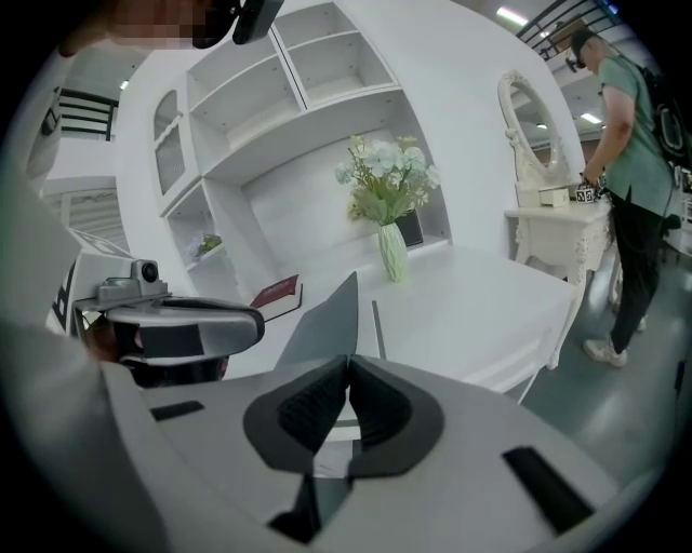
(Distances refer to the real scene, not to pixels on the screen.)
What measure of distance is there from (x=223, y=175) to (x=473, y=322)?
810mm

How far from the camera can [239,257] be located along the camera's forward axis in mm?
519

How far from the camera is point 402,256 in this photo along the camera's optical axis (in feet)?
1.092

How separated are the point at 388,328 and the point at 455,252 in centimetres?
32.1

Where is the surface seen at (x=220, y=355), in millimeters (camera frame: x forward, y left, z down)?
(79, 80, 49)

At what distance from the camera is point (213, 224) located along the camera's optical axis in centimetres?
67.2

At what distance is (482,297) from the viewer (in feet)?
0.684

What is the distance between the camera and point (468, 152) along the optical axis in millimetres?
378

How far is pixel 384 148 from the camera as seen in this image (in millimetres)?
201

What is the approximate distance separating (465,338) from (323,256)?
632 millimetres

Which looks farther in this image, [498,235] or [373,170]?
[498,235]

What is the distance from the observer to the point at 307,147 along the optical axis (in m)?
0.540

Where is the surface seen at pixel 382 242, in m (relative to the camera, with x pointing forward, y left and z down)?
(0.335, -0.067, -0.071)

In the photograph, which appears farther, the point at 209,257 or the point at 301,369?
the point at 209,257

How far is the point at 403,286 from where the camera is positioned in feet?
1.085

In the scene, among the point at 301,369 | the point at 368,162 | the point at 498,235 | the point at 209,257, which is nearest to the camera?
the point at 301,369

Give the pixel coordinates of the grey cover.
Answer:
(324, 319)

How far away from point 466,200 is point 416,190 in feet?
1.006
